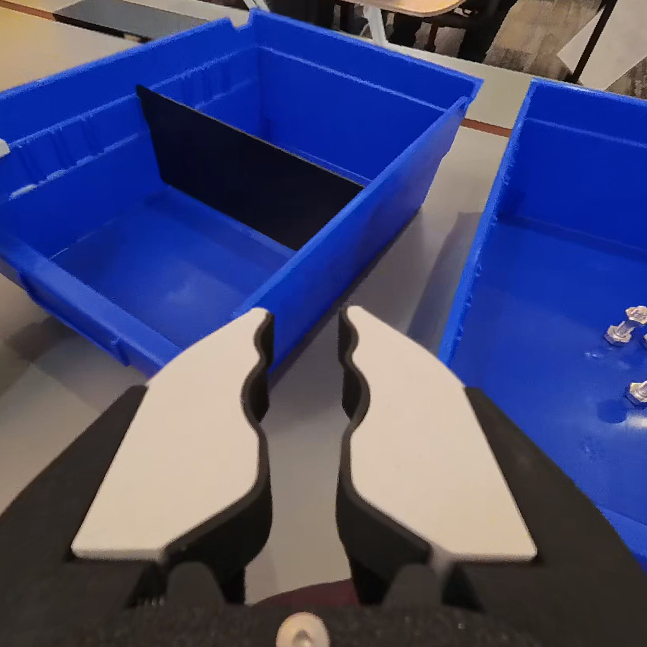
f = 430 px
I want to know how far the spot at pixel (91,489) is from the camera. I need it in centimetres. About 6.8 centimetres
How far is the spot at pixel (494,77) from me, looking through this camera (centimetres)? About 57.4 centimetres
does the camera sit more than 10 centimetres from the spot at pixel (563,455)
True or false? True
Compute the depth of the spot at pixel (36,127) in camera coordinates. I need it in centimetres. About 27.0 centimetres
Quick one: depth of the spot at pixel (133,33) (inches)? About 23.6 inches
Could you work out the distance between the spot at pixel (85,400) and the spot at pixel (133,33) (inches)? About 22.5 inches
